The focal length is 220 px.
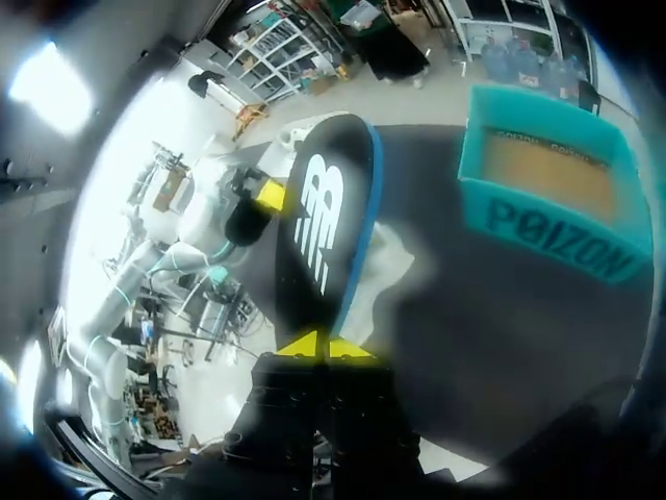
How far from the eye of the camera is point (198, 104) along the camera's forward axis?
10.552ft

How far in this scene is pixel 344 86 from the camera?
2.559 metres

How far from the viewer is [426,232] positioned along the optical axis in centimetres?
42.3

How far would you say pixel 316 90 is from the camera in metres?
2.782

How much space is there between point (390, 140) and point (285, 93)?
182.99 inches

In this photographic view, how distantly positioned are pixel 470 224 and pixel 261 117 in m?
5.064

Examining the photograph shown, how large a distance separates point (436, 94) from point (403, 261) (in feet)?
7.102

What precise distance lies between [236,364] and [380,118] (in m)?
2.802

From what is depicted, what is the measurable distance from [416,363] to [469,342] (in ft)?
0.346

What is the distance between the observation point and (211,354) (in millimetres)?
2094

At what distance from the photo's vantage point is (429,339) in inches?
13.69

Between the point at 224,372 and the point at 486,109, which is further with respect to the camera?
the point at 224,372

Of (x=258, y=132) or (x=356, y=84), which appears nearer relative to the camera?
(x=356, y=84)

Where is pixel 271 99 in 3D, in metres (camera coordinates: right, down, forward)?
(-1.252, -3.468, 3.989)

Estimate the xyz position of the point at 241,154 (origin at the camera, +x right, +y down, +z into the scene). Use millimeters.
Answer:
(-575, -667, 1315)

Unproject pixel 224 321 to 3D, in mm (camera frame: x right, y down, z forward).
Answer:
(-1016, 682, 1948)

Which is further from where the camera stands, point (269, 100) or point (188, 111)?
point (269, 100)

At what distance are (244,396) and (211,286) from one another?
1.202 meters

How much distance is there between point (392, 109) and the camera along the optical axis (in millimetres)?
1819

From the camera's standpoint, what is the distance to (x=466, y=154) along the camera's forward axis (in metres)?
0.269

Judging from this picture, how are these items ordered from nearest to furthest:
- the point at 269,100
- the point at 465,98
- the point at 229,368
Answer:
the point at 465,98
the point at 229,368
the point at 269,100

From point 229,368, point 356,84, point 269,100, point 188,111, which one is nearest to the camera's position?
point 229,368

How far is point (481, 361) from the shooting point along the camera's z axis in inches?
10.72
